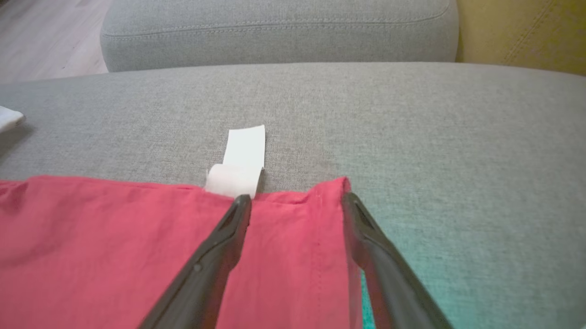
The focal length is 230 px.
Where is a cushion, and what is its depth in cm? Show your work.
Pixel: (161, 33)
Edges: (101, 36), (457, 25)
Apparent span = √((457 - 101)² + (36 - 25)²) = 356 px
Actual span ≈ 50.5 cm
Depth = focal length · actual span / apparent span = 230 · 50.5 / 356 = 32.6 cm
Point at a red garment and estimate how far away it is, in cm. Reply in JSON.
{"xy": [102, 236], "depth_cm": 11.0}
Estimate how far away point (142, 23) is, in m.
0.307
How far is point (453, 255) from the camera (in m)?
0.104
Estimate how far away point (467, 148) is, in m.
0.132
